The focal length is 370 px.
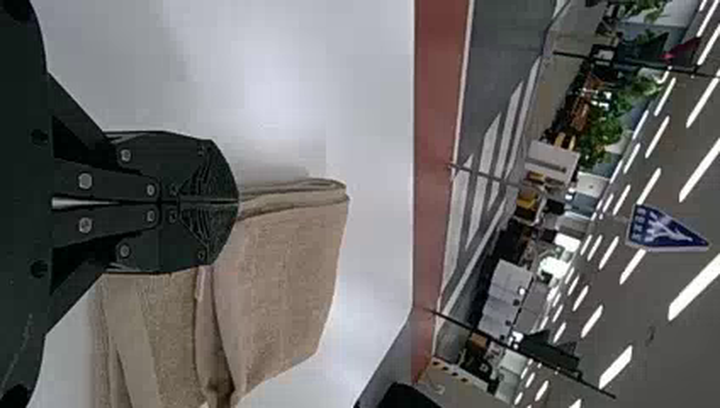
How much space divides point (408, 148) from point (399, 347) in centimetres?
449.4

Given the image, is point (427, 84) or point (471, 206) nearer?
point (427, 84)

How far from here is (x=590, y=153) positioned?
31.282ft

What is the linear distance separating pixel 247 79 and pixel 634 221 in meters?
3.40

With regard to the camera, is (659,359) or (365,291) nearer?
(365,291)

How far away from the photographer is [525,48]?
4.76 m

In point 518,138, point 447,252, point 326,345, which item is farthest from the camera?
point 518,138

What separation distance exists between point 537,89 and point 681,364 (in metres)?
4.50

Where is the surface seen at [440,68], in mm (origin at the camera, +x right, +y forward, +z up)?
(602, 2744, 999)

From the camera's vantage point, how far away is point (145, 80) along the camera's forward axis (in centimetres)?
22.1

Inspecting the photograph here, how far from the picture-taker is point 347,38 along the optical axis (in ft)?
1.15

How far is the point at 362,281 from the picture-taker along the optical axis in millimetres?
576

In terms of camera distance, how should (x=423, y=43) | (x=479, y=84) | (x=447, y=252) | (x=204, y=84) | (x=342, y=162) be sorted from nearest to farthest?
(x=204, y=84) < (x=342, y=162) < (x=423, y=43) < (x=479, y=84) < (x=447, y=252)

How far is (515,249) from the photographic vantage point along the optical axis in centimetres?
894.8

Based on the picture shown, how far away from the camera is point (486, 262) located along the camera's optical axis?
865.6cm

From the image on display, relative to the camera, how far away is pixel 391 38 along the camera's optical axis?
0.41m

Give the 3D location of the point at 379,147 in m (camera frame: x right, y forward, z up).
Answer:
(0.025, 0.472, 0.071)

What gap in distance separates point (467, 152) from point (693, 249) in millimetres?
2100

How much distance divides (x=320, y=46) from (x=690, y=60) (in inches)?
267.08

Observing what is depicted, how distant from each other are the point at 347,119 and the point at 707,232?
6.05 meters

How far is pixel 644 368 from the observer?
4.81 metres

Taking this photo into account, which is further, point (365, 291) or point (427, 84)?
point (427, 84)

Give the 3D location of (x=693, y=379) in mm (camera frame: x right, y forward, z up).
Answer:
(3349, 3670, -1783)
